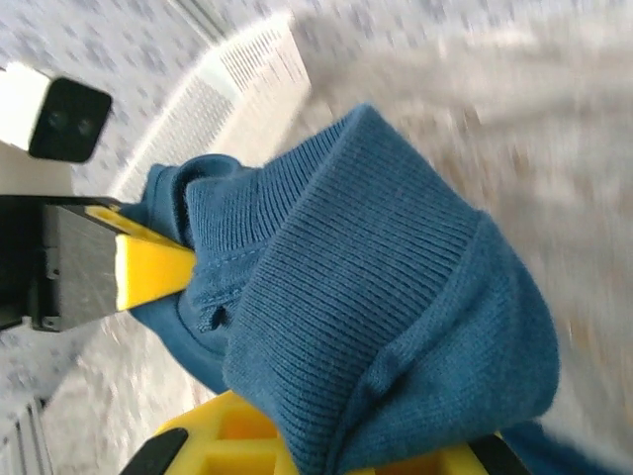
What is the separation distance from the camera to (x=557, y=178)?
11.52 inches

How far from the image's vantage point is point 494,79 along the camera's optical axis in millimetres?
382

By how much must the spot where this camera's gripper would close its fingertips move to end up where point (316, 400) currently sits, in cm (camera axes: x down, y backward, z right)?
(-1.2, 3.7, -0.1)

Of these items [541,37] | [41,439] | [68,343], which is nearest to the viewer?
[541,37]

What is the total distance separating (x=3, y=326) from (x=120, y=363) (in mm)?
407

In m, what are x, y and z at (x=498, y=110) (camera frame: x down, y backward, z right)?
(-0.120, -0.359, 0.170)

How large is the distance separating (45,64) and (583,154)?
0.710m

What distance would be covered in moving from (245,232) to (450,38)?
483mm

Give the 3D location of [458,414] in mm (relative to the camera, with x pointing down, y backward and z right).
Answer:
(26, -57, 21)

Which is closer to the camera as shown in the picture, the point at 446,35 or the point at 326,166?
the point at 326,166

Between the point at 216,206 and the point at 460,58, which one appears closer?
the point at 216,206

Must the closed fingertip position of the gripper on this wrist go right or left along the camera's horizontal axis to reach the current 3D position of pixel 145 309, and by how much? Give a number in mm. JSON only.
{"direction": "left", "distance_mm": 88}

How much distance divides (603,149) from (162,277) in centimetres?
31.2

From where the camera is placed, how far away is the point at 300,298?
0.201 feet

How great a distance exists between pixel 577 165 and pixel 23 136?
0.350 m

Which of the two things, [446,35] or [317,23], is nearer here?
[446,35]

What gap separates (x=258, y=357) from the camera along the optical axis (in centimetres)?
6.2

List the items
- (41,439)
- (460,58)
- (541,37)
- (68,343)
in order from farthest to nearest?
(68,343) > (41,439) > (460,58) > (541,37)

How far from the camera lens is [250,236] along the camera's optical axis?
0.243ft

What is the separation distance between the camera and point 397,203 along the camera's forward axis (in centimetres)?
6.6

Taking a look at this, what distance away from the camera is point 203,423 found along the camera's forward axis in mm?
65

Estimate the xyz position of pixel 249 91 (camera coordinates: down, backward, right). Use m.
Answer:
(-0.176, -0.464, -0.082)

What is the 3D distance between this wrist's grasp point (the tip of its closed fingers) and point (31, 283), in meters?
0.170

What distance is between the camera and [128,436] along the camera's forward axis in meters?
0.448

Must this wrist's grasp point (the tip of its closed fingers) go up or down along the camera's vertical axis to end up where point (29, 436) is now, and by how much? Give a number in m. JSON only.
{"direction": "down", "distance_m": 0.274}

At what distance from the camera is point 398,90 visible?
1.538ft

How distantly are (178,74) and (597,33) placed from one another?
63.9 cm
